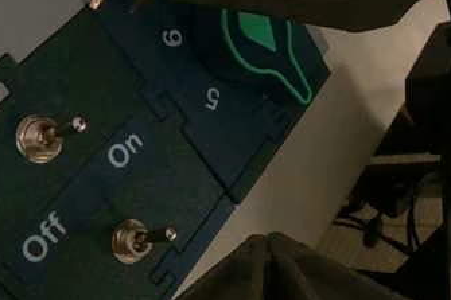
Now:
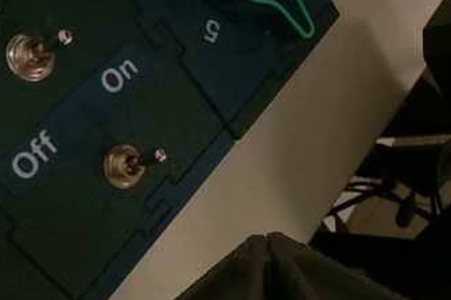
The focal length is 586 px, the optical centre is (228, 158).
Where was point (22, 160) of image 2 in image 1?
[31, 244]
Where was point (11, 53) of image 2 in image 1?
[21, 135]
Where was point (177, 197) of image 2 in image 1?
[180, 266]
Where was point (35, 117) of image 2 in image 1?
[45, 199]
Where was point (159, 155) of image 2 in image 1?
[169, 233]
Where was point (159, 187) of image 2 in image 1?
[164, 259]
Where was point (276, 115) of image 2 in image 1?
hidden
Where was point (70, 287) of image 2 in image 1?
out of view
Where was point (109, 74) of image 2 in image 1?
[116, 150]
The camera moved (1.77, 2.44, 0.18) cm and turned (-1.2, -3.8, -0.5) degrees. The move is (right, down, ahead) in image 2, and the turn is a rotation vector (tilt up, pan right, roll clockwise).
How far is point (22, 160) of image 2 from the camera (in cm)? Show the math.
Match in image 1: (31, 244)
Lens distortion: small
Without the rotation = (31, 244) rotated by (1.2, 3.8, 0.5) degrees = (73, 228)
Disparity in y = 228 - 160 = 68 px
Pixels from centre = 228 - 158 = 70 px
Depth = (focal length * move down - pixels from centre * move ahead) / disparity = (586 * 2.44 - 70 * 0.18) / 68 = (1429.84 - 12.6) / 68 = 1417.24 / 68 = 20.8 cm
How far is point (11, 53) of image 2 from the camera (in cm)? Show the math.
Match in image 1: (21, 135)
Lens distortion: small
Without the rotation = (21, 135) rotated by (1.2, 3.8, 0.5) degrees = (64, 122)
Disparity in y = 122 - 53 = 69 px
Pixels from centre = 122 - 158 = -36 px
Depth = (focal length * move down - pixels from centre * move ahead) / disparity = (586 * 2.44 - (-36) * 0.18) / 69 = (1429.84 - (-6.48)) / 69 = 1436.32 / 69 = 20.8 cm
